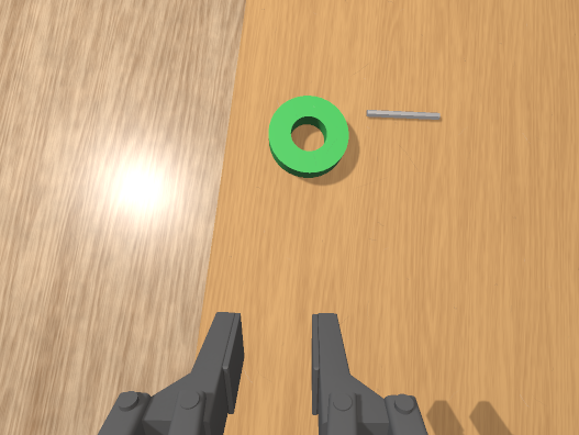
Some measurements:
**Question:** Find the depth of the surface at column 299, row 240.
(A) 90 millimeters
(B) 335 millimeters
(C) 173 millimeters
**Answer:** (B)

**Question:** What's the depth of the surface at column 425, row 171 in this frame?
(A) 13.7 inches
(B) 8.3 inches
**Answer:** (A)

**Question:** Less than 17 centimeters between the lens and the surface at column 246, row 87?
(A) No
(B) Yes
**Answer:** (A)

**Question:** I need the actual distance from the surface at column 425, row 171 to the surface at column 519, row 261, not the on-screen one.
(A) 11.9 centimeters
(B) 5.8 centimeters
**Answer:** (A)

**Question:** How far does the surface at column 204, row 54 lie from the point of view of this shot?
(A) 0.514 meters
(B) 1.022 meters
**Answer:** (B)

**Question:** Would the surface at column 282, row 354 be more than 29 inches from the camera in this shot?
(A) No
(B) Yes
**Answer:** (A)

